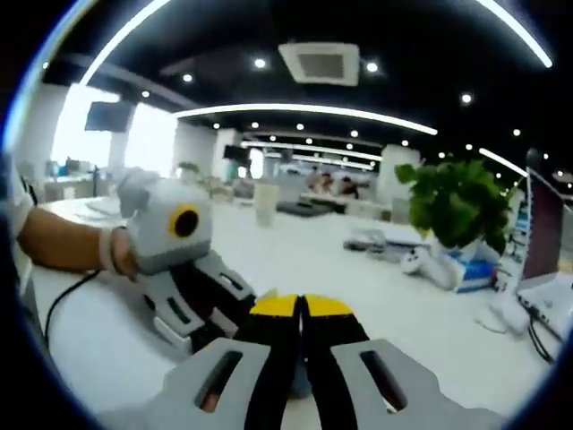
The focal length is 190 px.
Query: camera to point (196, 150) distance pls
Result: 513.5 cm
Query: camera to point (342, 165) distance pls
Result: 544.1 cm
Query: camera to point (170, 228) distance pls
Result: 11.6 cm
Query: camera to point (308, 297) distance pls
Result: 10.4 cm
Query: camera to point (216, 331) distance pls
Result: 10.4 cm
Query: camera to point (448, 182) distance pls
Result: 33.0 cm
Query: Depth of point (233, 242) from the viewer?
Result: 40.4 cm
